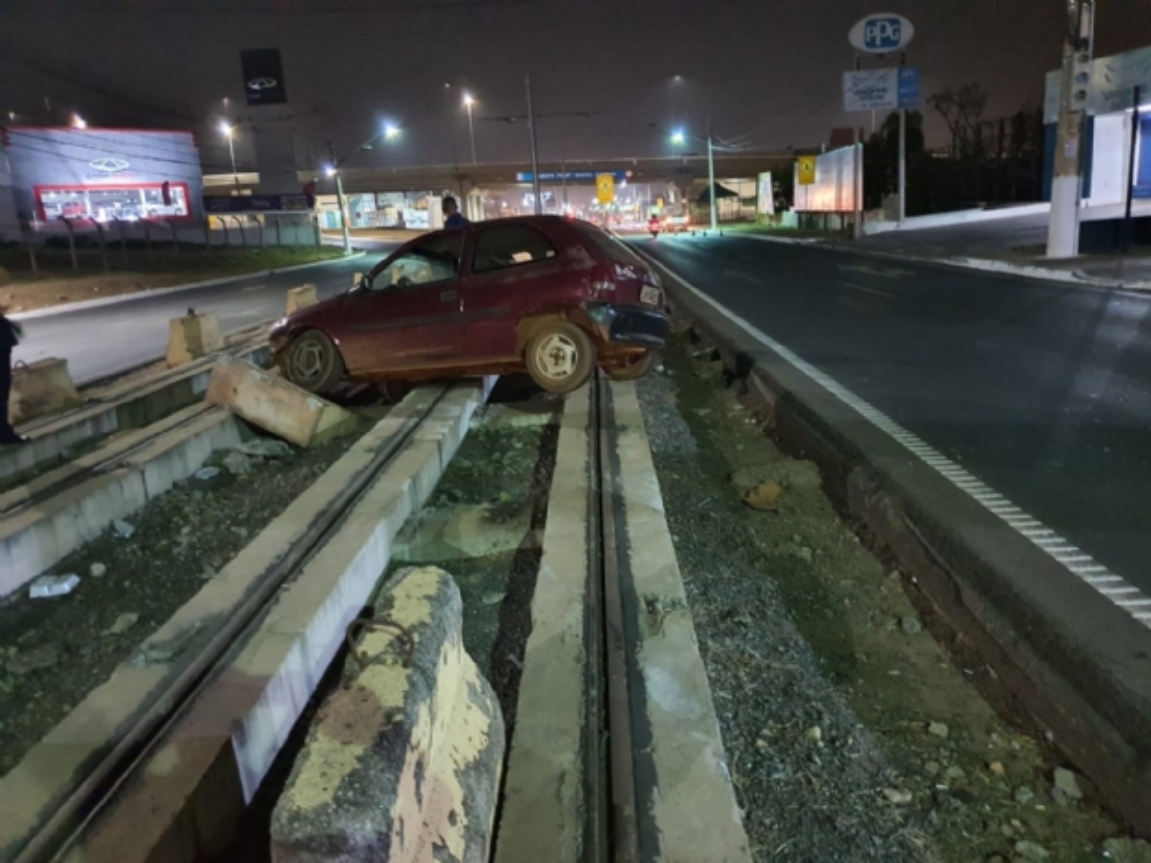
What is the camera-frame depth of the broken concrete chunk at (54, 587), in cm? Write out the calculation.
Opposite edges: (29, 587), (79, 583)
Physical size across the view ≈ 27.6 cm
Apparent size = √((79 - 29)² + (587 - 583)²) = 50 px
Focal length ≈ 900 px
Distance = focal length × physical size / apparent size = 900 × 27.6 / 50 = 496.8 cm
